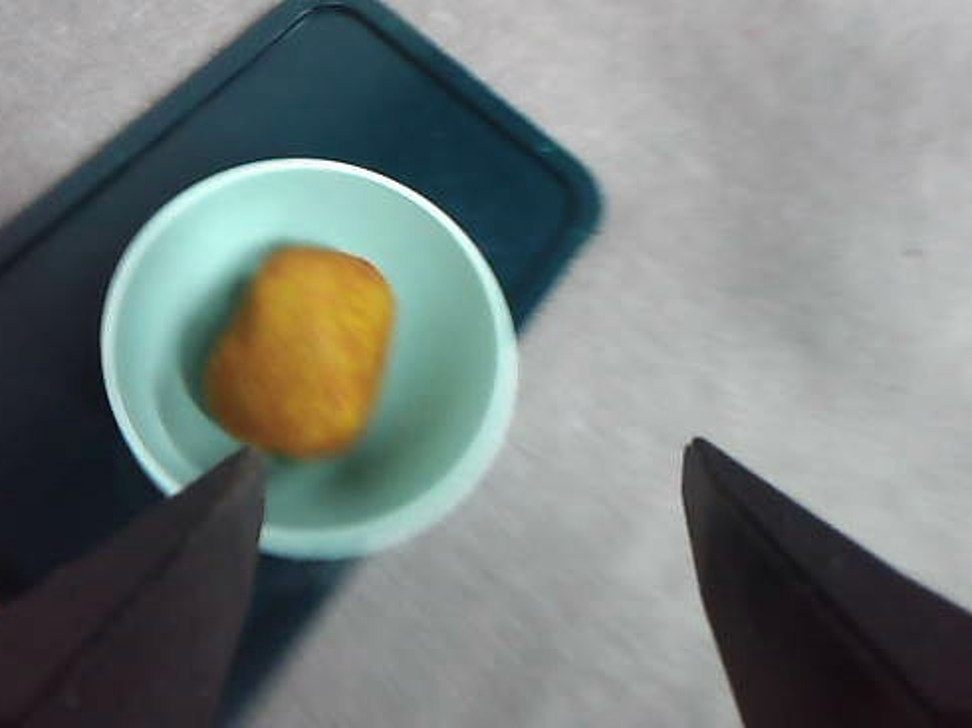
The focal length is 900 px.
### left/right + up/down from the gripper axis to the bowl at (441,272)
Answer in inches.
Shift 0.5 inches left and 1.7 inches down.

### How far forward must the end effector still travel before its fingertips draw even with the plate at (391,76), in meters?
Around 0.286 meters forward.

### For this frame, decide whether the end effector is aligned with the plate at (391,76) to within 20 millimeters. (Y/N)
N

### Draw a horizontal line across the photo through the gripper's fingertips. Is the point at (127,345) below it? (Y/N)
N.

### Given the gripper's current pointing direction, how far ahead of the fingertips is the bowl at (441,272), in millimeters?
Approx. 182 millimeters.

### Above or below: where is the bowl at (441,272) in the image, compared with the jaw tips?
The bowl at (441,272) appears above the jaw tips in the image.

